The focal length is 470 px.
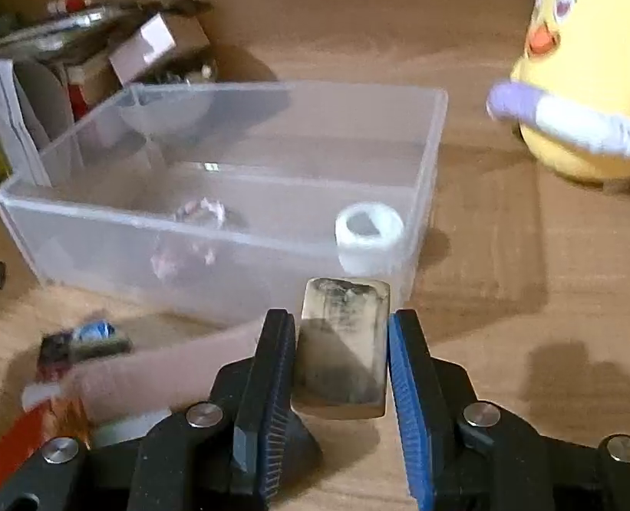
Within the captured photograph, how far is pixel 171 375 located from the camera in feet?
0.708

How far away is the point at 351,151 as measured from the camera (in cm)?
33.5

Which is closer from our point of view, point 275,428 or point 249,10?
point 275,428

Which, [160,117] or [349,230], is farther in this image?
[160,117]

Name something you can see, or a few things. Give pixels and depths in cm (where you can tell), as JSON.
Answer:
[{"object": "white tape roll", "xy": [370, 237]}, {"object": "clear plastic bin", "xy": [222, 237]}, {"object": "yellow chick toy", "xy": [606, 69], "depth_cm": 22.7}]

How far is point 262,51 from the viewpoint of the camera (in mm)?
436

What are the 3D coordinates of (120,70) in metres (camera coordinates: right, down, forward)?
(-0.187, -0.171, 0.396)

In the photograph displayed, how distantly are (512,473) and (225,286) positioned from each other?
183mm

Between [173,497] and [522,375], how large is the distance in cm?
19.1

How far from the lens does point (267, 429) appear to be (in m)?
0.081

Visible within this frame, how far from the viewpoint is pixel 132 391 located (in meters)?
0.214

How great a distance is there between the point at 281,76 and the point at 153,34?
13.7 cm

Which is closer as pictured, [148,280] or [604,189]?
[148,280]

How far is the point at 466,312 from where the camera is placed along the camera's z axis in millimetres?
243

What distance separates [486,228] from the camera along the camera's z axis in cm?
29.1

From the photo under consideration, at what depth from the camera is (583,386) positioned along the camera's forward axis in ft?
0.641

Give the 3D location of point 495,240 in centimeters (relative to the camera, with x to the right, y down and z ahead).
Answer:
(11.3, -0.8, 28.2)

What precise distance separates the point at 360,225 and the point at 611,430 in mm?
175
